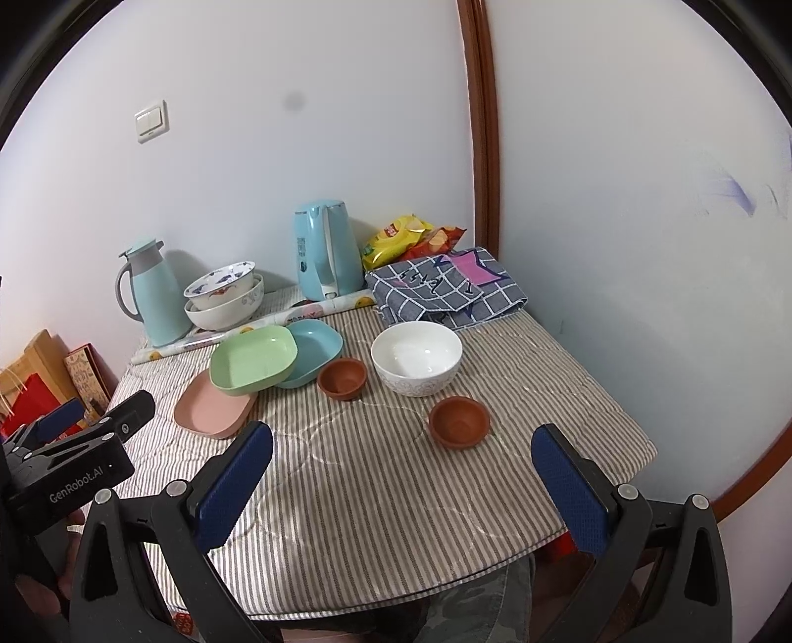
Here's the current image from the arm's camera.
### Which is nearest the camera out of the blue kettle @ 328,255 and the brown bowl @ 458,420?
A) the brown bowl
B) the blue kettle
A

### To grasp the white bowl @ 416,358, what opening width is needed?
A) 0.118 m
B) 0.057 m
A

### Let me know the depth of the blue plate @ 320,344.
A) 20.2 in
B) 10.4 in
A

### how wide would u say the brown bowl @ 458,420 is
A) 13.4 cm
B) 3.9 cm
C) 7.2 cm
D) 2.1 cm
C

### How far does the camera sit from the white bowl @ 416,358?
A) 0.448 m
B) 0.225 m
A

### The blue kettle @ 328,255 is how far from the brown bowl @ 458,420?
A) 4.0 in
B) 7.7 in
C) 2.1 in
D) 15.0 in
D

